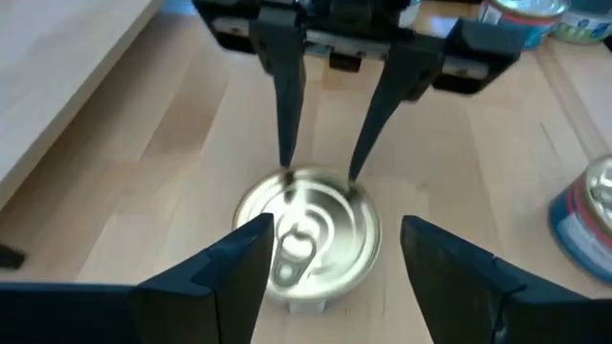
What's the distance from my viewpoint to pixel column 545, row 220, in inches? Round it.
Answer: 9 inches
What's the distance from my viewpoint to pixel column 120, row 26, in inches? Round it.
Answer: 11 inches
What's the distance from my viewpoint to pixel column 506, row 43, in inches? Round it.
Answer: 6 inches
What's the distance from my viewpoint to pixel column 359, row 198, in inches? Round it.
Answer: 7 inches
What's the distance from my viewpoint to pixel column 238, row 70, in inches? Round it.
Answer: 13 inches
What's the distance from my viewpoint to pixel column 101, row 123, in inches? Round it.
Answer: 11 inches
